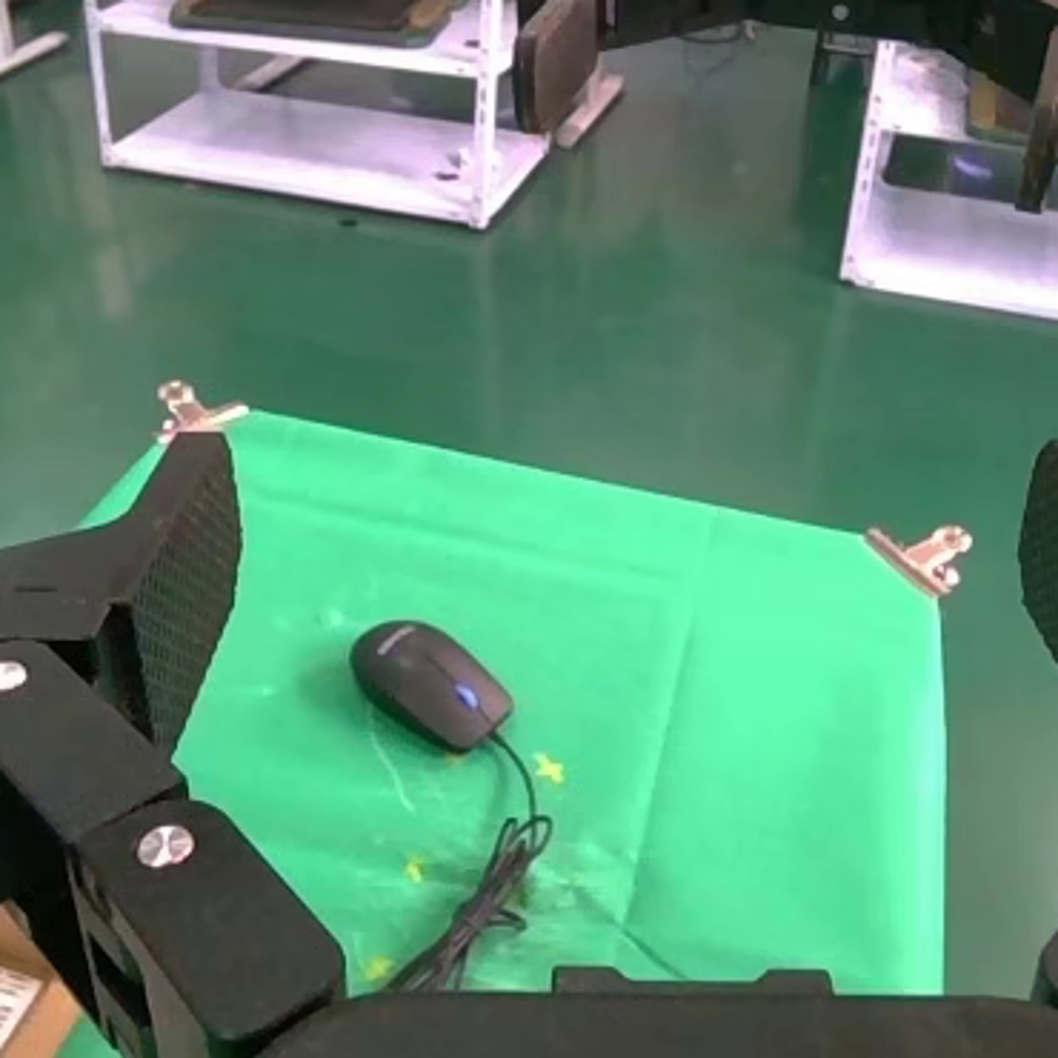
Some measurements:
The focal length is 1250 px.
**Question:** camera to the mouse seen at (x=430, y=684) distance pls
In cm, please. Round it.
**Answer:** 72

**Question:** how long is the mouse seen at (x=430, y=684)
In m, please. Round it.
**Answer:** 0.10

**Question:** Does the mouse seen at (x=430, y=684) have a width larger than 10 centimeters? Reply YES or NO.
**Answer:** NO

